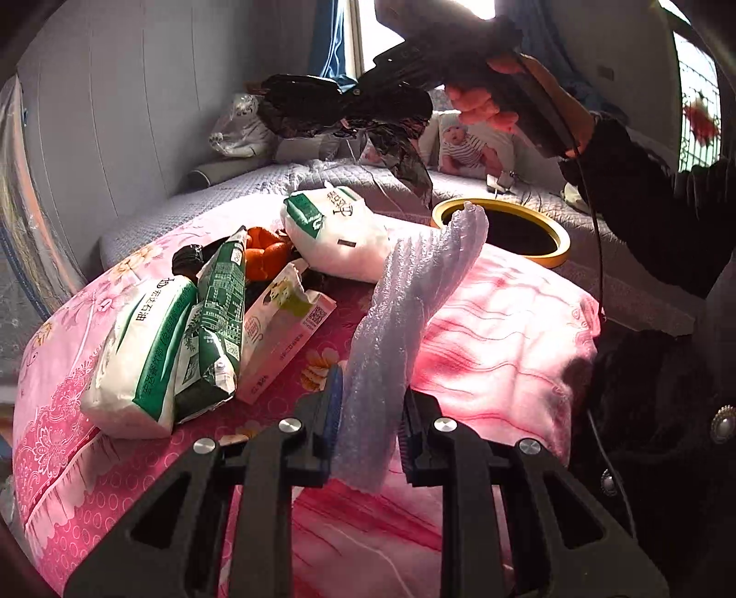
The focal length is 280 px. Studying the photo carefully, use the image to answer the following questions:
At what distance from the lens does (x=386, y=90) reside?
0.17m

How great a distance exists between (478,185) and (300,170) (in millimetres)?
961

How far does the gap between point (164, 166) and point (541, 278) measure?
83.51 inches

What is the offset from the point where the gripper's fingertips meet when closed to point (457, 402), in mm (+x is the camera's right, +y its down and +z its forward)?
(57, 31, 35)

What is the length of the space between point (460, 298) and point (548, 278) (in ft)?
0.38

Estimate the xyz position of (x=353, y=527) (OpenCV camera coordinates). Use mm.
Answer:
(-7, 116, 109)

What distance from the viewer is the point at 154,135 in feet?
4.02

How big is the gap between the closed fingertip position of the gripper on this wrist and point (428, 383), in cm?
7.1

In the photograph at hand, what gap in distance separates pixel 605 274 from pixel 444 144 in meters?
0.95

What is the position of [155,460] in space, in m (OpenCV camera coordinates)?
(-0.155, 0.118, 0.137)

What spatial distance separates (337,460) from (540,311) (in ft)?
0.67

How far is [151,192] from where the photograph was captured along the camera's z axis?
1.38m

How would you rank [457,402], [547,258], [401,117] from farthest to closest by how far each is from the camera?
1. [547,258]
2. [401,117]
3. [457,402]

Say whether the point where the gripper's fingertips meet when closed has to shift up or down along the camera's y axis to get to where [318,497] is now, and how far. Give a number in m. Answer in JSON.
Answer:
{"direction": "down", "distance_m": 0.074}

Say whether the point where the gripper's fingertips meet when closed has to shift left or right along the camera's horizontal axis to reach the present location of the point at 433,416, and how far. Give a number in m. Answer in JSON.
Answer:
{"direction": "right", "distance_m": 0.022}

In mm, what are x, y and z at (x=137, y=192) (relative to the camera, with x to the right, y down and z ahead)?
(-1509, -694, 1289)

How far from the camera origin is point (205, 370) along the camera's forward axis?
0.15 meters

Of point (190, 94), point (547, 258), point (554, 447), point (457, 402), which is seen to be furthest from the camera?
point (190, 94)

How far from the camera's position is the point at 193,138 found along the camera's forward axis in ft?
4.88

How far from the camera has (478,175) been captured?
1149 mm

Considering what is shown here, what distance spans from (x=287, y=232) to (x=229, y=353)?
15.1 centimetres

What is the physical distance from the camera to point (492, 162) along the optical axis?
1.10 metres

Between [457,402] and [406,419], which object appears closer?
[406,419]

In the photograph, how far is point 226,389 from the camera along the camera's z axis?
145 mm

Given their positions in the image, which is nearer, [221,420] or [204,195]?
[221,420]

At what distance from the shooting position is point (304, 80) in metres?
0.17

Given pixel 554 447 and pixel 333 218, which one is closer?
pixel 554 447
